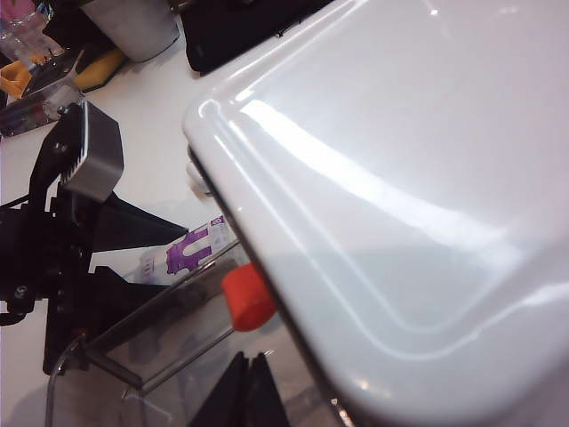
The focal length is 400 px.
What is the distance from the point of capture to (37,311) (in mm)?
372

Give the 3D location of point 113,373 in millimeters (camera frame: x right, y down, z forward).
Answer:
(-108, 98, 249)

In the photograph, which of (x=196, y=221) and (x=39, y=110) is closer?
(x=196, y=221)

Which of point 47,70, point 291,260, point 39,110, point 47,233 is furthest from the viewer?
point 47,70

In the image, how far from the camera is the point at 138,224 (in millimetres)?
302

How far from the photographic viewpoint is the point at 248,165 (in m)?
0.10

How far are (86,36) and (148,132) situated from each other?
49.8cm

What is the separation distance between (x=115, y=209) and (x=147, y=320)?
82 mm

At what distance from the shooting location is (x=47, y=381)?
0.31 m

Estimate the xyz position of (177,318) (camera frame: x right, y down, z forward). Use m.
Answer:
(-0.080, 0.075, 0.289)

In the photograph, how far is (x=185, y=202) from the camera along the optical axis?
395 millimetres

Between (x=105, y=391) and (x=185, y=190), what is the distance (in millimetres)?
199

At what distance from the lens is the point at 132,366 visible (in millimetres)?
279

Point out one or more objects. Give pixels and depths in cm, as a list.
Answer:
- red handle [246, 296]: 9.8 cm

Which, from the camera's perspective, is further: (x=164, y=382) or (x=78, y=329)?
(x=164, y=382)

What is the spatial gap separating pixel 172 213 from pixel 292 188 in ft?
1.07

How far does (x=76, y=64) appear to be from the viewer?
84.3cm

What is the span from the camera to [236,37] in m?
0.60
